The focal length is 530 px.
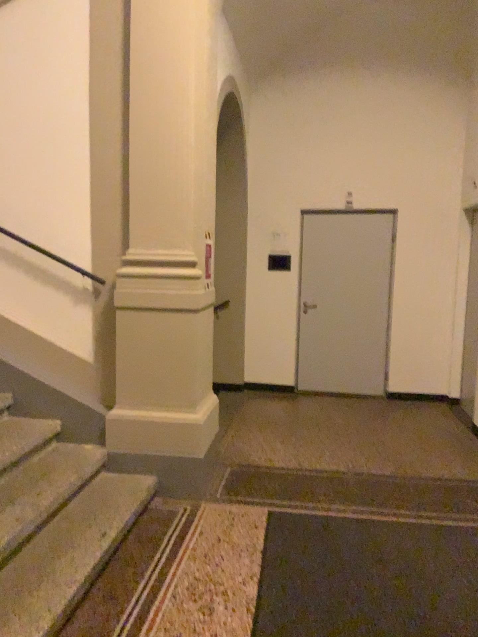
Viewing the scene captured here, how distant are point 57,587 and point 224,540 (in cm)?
89

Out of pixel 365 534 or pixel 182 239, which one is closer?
pixel 365 534

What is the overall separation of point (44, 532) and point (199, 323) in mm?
1370

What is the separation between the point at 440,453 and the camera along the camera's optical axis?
4.09 meters

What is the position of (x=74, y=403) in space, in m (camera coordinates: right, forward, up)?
(-1.03, 3.35, -0.58)

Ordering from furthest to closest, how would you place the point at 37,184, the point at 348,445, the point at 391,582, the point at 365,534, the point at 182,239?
the point at 348,445 → the point at 37,184 → the point at 182,239 → the point at 365,534 → the point at 391,582

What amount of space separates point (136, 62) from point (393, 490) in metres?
3.12

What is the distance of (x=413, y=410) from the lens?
4.94 m

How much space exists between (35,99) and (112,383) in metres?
1.88

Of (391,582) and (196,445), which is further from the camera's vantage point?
(196,445)

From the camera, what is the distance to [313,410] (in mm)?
4918

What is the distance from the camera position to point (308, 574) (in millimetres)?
2482

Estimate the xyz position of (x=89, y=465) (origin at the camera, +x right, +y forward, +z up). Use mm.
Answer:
(-878, 3137, -910)

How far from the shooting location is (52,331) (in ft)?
11.5

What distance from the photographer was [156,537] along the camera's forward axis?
274 cm

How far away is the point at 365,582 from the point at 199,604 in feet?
2.51

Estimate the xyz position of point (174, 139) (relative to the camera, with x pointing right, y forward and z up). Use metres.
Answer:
(-0.38, 3.16, 1.03)

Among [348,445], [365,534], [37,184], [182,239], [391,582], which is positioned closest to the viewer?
[391,582]

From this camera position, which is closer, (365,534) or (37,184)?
(365,534)

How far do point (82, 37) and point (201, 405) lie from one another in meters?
2.39

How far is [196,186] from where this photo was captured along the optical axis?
318 centimetres

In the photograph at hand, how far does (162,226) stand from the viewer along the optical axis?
10.6 feet

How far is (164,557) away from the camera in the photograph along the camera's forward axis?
2592 millimetres
